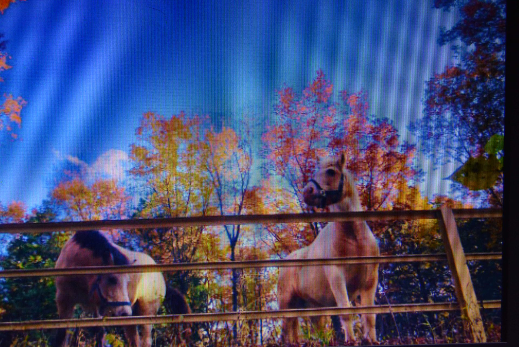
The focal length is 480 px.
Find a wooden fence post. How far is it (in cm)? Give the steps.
Position in the image: (461, 274)
Endpoints: (442, 207), (479, 341)
Apparent size = sqrt((479 - 442)^2 + (341 - 207)^2) = 139 px
Physical size: about 120.7 cm
Distance from the camera = focal length * physical size / apparent size = 480 * 120.7 / 139 = 416.8 cm
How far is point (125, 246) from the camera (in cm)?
512.5
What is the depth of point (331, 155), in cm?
599.1
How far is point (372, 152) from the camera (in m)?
5.977
